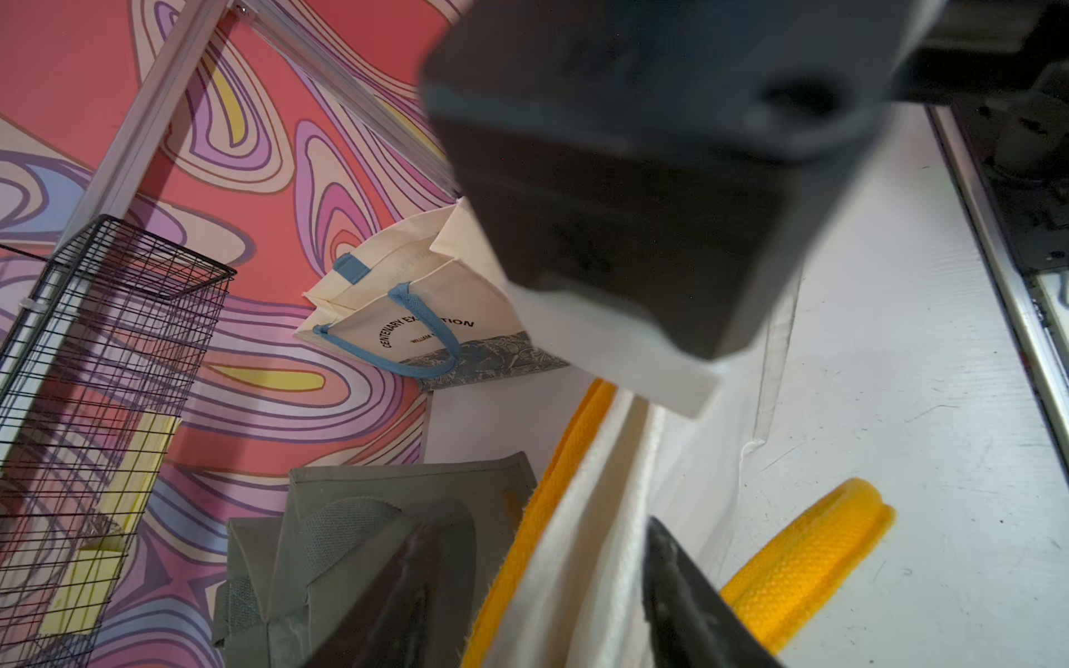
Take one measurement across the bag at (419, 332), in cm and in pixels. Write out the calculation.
Physical span ≈ 27.1 cm
Edges: (364, 241), (452, 385)
Span in pixels = √((452 − 364)² + (385 − 241)²) = 169 px
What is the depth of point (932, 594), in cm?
29.3
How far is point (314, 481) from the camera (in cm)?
31.9
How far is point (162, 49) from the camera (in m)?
0.454
